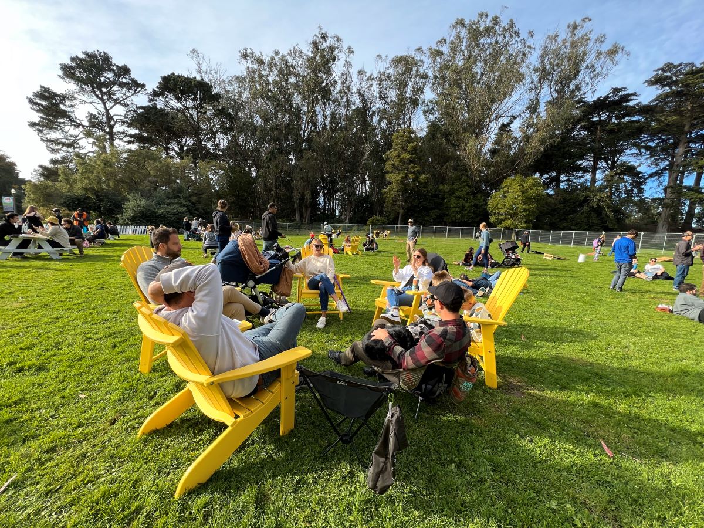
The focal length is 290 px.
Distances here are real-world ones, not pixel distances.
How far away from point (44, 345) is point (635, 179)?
161ft

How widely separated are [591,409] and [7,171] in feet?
215

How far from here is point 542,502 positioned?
1843 mm

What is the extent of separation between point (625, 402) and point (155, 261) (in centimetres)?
513

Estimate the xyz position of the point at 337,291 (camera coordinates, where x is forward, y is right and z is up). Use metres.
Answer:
(4.87, -0.24, -0.46)

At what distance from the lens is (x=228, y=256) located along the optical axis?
4137 mm

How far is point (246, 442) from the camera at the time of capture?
222 cm

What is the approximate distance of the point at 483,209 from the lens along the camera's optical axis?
3312 cm

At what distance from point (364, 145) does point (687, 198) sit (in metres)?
34.3

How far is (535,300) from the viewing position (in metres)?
6.54

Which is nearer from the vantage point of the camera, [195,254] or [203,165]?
[195,254]

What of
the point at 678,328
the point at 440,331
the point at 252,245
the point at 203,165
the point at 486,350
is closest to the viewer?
the point at 440,331

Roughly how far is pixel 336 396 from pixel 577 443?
79.3 inches

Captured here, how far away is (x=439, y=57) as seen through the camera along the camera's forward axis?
3394 centimetres

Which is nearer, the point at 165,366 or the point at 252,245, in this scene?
the point at 165,366

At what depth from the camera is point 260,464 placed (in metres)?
2.02

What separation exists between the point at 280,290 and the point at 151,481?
3003mm

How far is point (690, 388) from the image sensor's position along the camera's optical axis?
3180 millimetres

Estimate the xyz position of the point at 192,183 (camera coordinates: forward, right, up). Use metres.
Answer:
(29.16, -15.95, 8.08)

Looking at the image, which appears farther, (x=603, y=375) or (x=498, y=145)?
(x=498, y=145)

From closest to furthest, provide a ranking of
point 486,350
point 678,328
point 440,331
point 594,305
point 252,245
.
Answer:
point 440,331 < point 486,350 < point 252,245 < point 678,328 < point 594,305

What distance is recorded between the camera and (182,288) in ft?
5.49

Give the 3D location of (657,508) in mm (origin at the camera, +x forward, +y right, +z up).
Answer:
(1809, 1896, -1517)
